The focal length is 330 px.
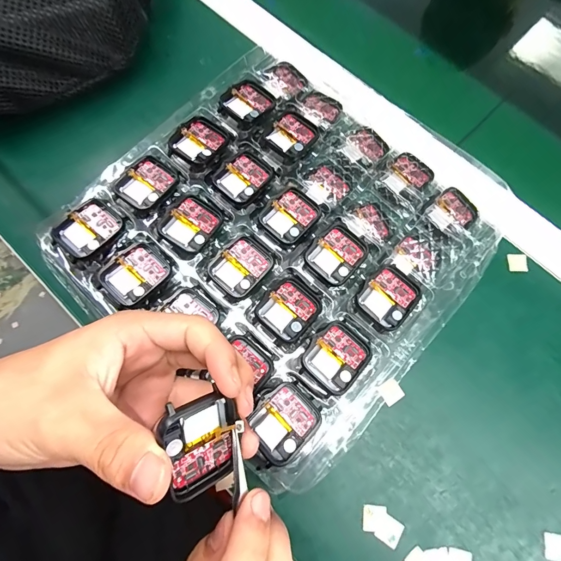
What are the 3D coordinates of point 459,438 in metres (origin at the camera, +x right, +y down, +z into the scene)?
(0.128, 0.114, 0.237)

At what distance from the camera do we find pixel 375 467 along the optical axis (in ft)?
0.76

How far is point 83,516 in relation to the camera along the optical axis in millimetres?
297

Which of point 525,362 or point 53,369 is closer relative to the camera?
point 53,369

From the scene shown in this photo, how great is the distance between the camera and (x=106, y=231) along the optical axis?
24.6 cm

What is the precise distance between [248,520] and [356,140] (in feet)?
0.94

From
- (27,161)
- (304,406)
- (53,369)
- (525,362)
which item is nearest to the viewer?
(53,369)

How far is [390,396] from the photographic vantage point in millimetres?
247

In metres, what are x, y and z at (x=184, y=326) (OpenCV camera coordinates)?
(-0.049, 0.024, 0.170)

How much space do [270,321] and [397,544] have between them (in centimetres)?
16.9

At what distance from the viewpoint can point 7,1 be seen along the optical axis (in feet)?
0.77

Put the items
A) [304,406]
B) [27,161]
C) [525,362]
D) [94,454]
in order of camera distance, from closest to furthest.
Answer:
[94,454], [304,406], [525,362], [27,161]

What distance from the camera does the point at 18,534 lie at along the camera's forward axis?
274 millimetres

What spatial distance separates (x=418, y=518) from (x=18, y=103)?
1.439 feet

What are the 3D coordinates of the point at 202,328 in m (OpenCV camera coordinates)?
(-0.040, 0.024, 0.167)

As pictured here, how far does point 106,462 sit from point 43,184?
0.27m

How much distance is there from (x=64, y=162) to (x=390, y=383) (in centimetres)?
33.9

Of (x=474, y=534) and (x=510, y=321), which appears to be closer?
(x=474, y=534)

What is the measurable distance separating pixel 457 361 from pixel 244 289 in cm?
17.1

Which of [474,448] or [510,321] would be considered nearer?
[474,448]

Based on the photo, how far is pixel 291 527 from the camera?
0.724 ft

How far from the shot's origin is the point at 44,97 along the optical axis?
0.28 metres

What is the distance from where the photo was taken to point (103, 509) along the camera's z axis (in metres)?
0.30
